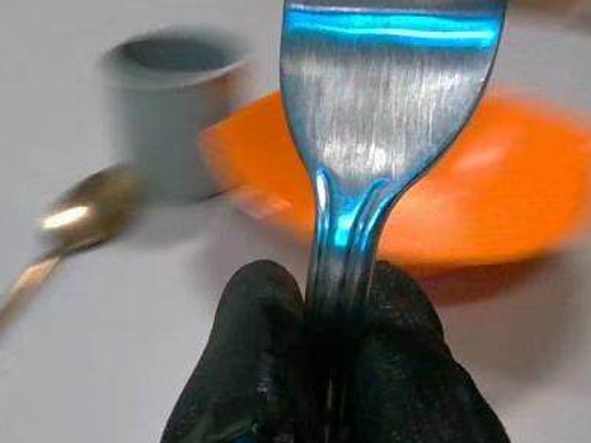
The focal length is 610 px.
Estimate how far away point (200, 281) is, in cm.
31.9
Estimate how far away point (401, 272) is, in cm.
9.8
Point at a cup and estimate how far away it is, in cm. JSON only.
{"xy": [170, 105], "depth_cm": 33.1}
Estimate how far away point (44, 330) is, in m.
0.292
